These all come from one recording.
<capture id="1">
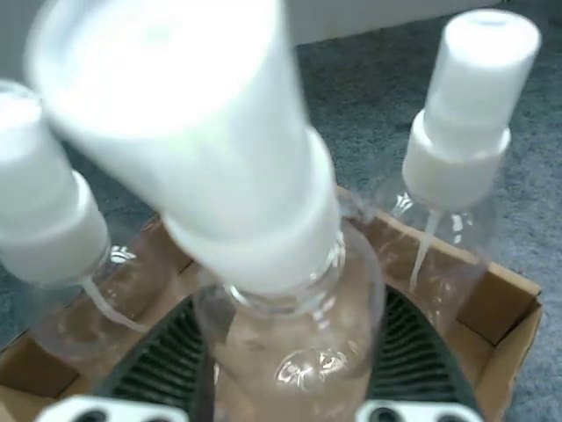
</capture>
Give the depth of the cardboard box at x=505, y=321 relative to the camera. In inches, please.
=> 6.6 in
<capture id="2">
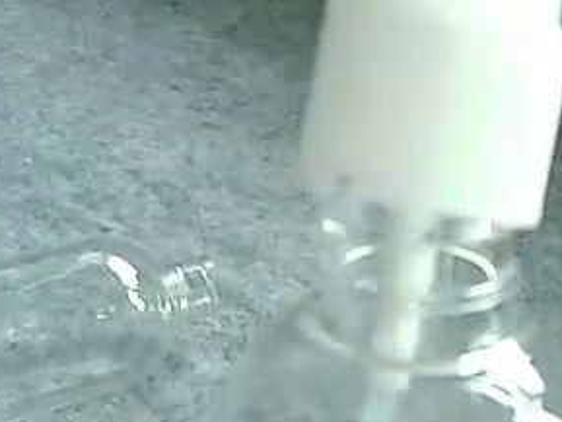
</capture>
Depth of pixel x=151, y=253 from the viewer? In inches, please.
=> 12.2 in
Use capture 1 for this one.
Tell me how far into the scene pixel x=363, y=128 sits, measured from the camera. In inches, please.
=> 11.0 in
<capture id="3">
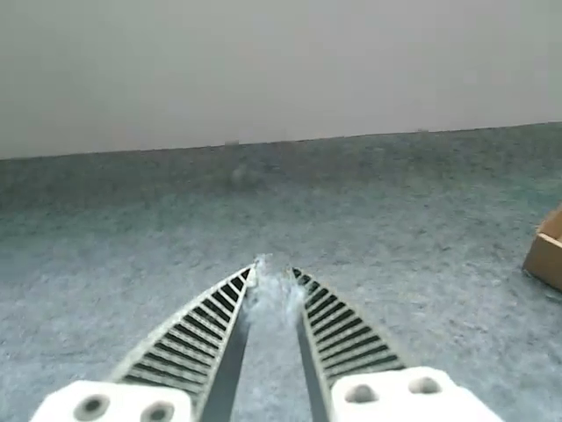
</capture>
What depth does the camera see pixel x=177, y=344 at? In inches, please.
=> 3.7 in
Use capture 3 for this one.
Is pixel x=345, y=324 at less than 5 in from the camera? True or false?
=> true
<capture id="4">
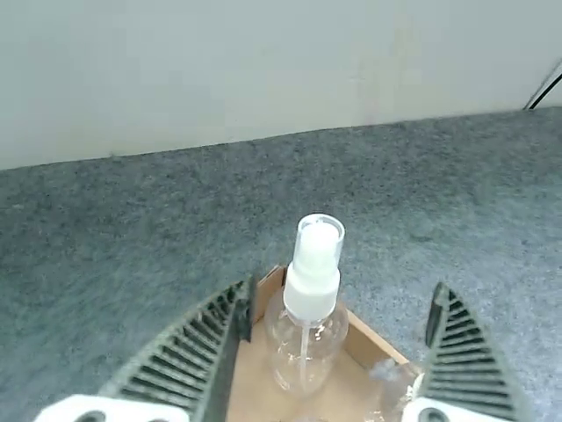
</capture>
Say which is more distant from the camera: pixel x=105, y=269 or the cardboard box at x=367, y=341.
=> pixel x=105, y=269
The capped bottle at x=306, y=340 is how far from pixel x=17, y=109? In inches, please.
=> 12.3 in
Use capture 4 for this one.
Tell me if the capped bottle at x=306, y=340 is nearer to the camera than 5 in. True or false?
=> false
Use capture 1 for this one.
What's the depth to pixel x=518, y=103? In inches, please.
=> 11.3 in
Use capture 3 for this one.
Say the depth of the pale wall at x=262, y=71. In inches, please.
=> 19.2 in
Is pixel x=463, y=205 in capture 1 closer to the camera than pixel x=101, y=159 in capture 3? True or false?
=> true
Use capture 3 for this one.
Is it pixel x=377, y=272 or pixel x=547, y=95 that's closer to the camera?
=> pixel x=377, y=272
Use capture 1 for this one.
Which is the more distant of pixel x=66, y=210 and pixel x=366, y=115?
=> pixel x=366, y=115
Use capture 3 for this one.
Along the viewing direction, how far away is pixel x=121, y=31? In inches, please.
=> 17.3 in
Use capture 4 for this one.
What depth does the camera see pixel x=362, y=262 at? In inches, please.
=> 12.1 in
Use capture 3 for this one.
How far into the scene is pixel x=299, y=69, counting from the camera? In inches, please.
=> 19.5 in
